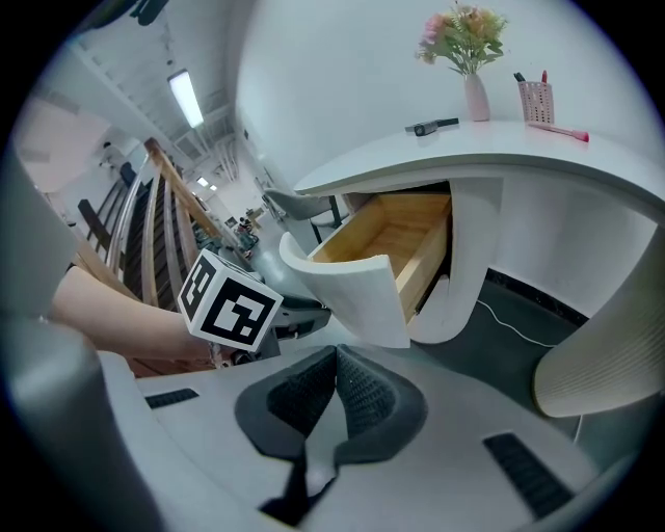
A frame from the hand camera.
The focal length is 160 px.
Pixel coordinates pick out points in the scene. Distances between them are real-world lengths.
how far apart the spot at pixel (267, 296) and the spot at pixel (254, 138)
A rough figure will do.
3.1 m.
Check the photo: how much farther is the spot at pixel (240, 197) than the spot at pixel (300, 176)? A rough figure will do.
2.3 m.
How far apart, point to point, are the spot at pixel (240, 197) and the spot at pixel (271, 284)? A rough figure will do.
3.8 m.
Work out how far the spot at pixel (224, 243) is from the spot at pixel (300, 176). A rough figure will do.
1.2 m.
